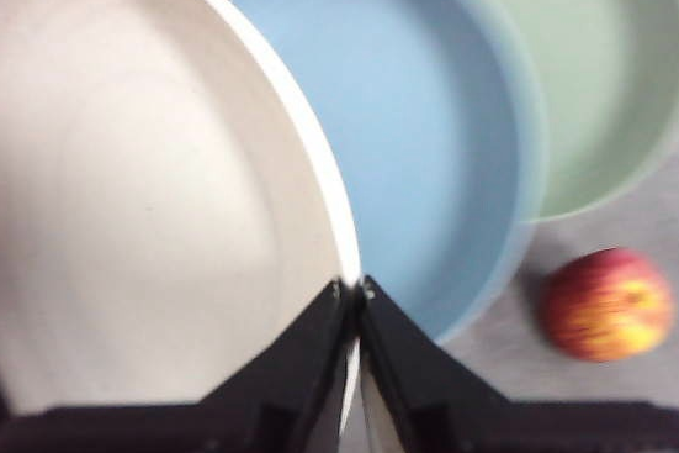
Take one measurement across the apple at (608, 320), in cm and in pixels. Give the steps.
Physical size ≈ 6.9 cm
Edge pixels: (590, 254), (619, 359)
Size in the image = sqrt((619 - 590)^2 + (359 - 254)^2) = 109 px
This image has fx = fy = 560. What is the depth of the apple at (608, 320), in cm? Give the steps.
Distance = focal length * physical size / size in the image = 560 * 6.9 / 109 = 35.4 cm
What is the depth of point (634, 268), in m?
0.374
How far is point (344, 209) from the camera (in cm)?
12.9
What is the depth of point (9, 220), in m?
0.224
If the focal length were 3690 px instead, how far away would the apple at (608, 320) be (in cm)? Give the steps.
Distance = focal length * physical size / size in the image = 3690 * 6.9 / 109 = 233.6 cm
